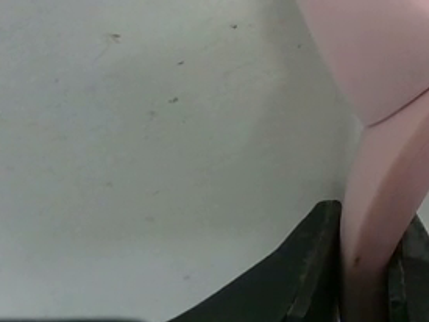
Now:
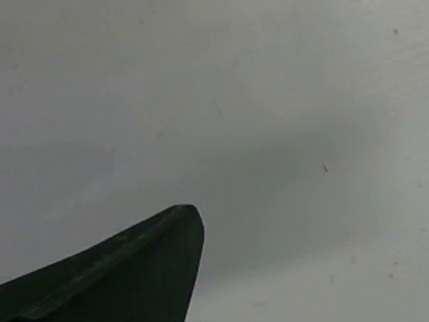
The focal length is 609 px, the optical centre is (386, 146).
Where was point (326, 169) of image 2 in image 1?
out of view
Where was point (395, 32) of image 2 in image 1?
out of view
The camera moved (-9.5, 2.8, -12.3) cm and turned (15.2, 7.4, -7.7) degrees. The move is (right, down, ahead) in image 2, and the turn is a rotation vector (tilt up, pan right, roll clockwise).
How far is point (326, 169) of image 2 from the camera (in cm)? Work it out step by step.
Match in image 1: out of view, so can't triangulate
Depth ≈ 24.3 cm
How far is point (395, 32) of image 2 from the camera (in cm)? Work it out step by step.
Match in image 1: out of view, so can't triangulate
Depth ≈ 23.2 cm
